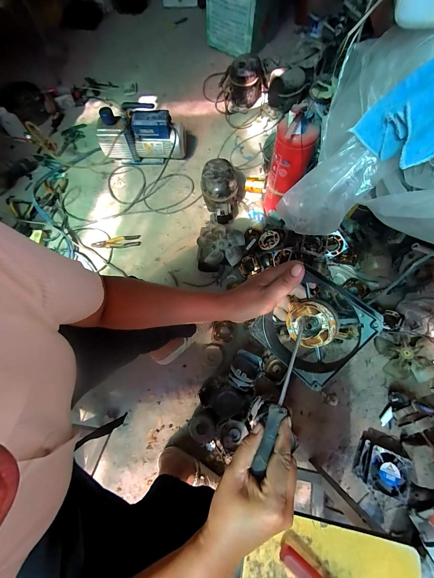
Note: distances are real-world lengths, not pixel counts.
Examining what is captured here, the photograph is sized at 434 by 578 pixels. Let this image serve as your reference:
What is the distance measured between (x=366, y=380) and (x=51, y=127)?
1.82 m

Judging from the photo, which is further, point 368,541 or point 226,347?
point 226,347

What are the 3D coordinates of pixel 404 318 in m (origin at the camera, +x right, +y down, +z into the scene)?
(0.652, 0.102, 0.840)

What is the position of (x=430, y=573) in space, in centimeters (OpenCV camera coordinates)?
(51.9, 69.0, 58.6)

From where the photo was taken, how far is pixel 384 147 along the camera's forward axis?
0.38 meters

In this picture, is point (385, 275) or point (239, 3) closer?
point (385, 275)

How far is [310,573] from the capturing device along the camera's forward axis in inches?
12.72

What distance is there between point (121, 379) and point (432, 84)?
3.269 feet

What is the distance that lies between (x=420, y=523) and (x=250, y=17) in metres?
2.18

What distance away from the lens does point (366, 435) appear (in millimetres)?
754

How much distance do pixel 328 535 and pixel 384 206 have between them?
1.598 ft

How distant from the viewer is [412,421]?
697mm

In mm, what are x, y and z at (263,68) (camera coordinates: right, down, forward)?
(240, -1151, 1259)

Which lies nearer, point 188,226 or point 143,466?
point 143,466

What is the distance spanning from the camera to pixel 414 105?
31.7 centimetres

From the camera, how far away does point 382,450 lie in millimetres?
697

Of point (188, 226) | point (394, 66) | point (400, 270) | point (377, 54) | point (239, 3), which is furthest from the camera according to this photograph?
point (239, 3)

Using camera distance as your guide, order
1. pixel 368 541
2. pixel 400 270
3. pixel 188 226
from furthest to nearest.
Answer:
1. pixel 188 226
2. pixel 400 270
3. pixel 368 541

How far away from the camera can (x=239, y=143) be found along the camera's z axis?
1212mm

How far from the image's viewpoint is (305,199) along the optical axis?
1.591 ft

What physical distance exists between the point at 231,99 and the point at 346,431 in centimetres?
154.6

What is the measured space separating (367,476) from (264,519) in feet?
2.16

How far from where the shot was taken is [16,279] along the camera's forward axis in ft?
0.64
